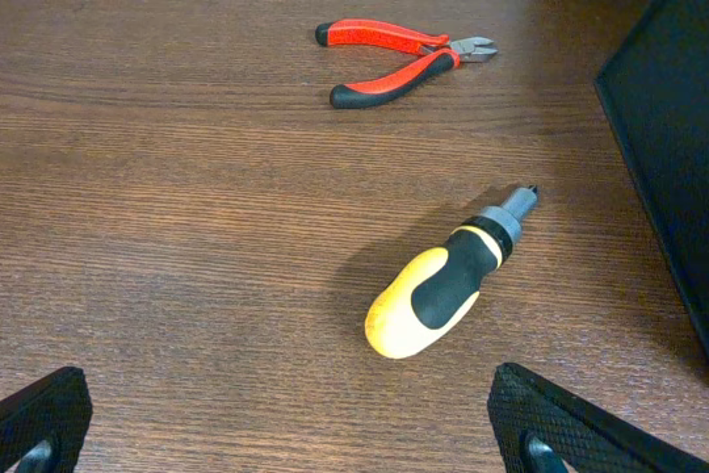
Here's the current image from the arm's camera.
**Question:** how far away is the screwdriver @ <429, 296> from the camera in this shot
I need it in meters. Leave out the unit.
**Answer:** 0.163

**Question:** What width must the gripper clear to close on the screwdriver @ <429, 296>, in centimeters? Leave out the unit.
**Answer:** 2.4

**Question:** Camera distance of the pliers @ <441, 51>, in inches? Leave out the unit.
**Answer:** 9.9

